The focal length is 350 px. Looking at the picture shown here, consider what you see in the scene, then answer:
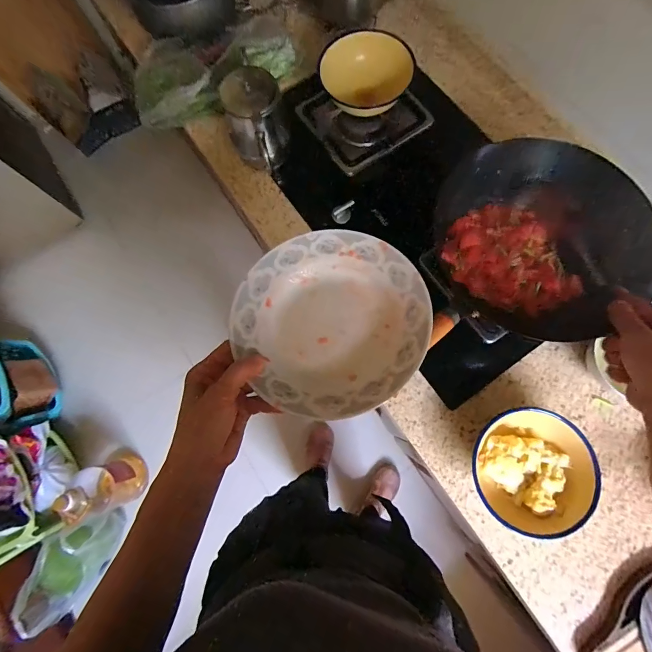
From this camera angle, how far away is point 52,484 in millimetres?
1157

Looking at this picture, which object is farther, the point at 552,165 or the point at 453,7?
the point at 453,7

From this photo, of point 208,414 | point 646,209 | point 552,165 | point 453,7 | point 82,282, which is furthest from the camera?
point 82,282

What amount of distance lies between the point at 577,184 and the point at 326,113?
46.0 cm

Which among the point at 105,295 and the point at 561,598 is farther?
the point at 105,295

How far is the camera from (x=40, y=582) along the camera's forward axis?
3.278 feet

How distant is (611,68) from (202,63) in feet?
2.351

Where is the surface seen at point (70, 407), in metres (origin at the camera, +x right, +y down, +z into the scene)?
(-1.016, 0.324, 1.374)

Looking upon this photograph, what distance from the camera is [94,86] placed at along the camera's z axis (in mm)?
1459

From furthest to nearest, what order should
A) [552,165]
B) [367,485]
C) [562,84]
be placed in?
[367,485] → [562,84] → [552,165]

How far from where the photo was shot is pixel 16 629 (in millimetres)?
942

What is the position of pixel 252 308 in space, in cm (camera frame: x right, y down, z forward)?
(-7.8, -1.8, 36.4)

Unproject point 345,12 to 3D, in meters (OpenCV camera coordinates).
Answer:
(0.041, -0.669, 0.738)

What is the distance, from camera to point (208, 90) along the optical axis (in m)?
0.675

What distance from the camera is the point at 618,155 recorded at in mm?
630

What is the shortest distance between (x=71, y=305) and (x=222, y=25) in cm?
131.0

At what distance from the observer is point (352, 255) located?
14.87 inches

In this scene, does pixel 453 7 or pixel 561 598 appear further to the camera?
pixel 453 7

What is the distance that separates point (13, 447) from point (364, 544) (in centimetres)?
119.7

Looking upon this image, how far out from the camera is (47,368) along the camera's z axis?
1.192 m

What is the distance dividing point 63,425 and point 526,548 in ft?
5.136

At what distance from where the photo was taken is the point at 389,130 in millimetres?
713

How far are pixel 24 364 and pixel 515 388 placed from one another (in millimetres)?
1413
